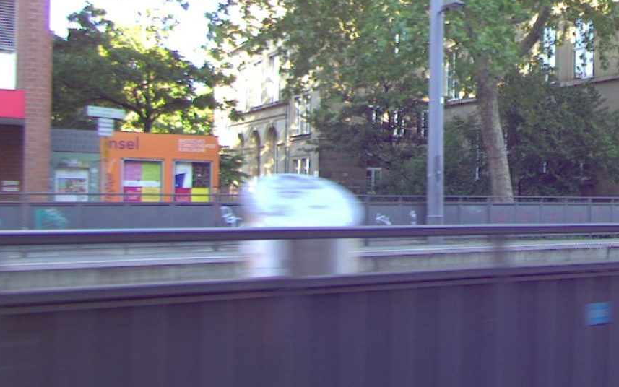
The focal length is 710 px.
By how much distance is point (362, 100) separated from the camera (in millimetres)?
33315

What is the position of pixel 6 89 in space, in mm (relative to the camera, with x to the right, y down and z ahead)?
(-7705, -2626, 20496)

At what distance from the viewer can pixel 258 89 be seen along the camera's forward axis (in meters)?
48.0

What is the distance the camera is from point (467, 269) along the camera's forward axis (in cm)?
1148

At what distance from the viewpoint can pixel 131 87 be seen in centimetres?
2986

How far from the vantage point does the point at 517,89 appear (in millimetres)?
25040

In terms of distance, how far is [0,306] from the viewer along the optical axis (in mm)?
8826

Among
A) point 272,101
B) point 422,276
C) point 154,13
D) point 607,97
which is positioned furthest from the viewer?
point 272,101

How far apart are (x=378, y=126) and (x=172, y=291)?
80.6ft

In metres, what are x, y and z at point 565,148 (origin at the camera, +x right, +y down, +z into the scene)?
(9.96, -1.69, 26.47)

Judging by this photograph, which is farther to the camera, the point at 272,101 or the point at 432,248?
the point at 272,101

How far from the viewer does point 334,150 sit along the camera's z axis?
40323 mm

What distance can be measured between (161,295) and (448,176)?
65.4 ft

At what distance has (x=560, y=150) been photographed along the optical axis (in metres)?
26.8

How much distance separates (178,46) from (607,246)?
19282mm

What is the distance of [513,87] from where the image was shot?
26.2 m

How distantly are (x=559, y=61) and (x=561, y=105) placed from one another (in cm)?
552

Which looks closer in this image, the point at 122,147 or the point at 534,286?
the point at 534,286

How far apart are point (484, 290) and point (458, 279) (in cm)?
124

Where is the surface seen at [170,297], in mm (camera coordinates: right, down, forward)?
(-1631, 1219, 9242)

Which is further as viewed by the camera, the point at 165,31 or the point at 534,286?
the point at 165,31

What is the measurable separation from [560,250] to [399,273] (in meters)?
3.66

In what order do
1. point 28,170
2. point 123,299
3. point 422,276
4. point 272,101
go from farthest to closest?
point 272,101 > point 28,170 > point 422,276 > point 123,299
